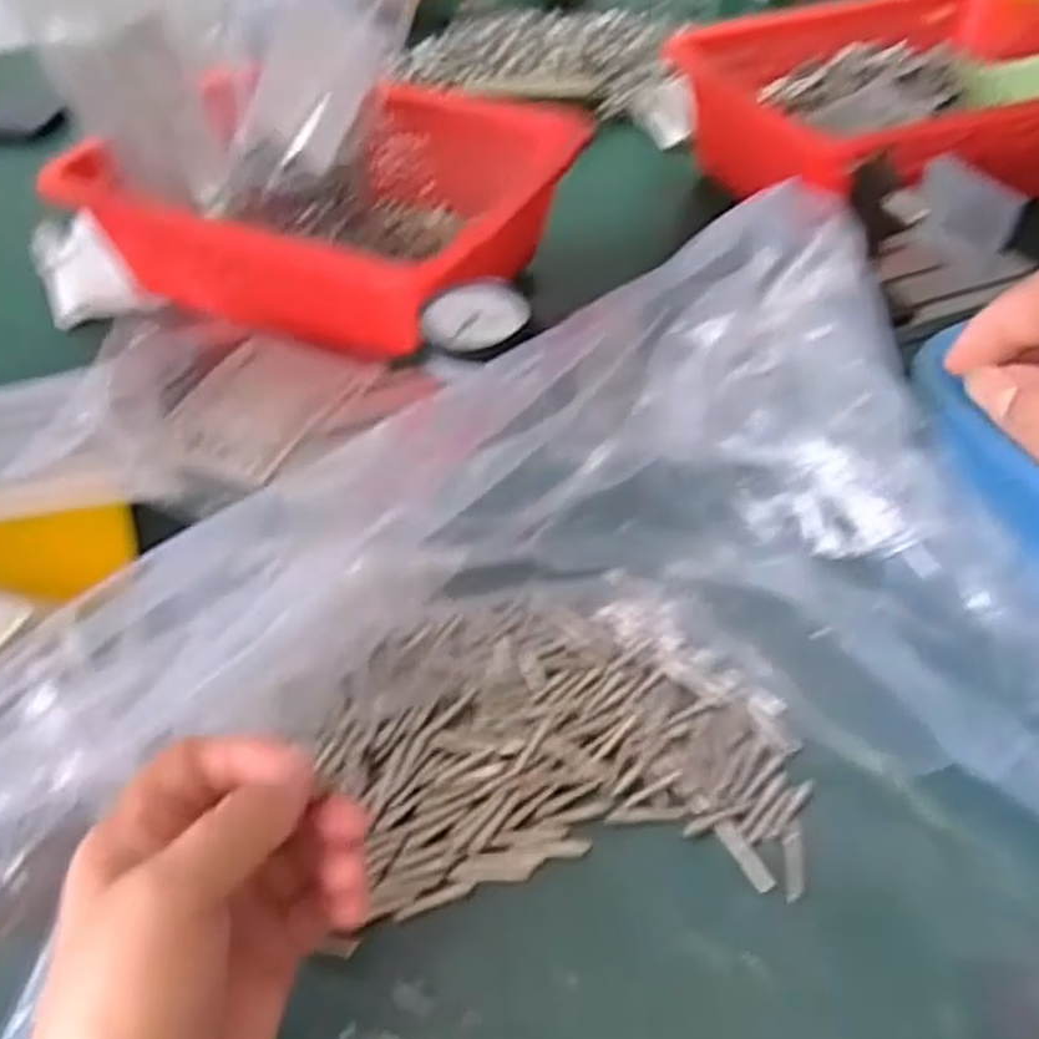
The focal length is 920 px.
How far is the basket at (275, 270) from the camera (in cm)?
60.2
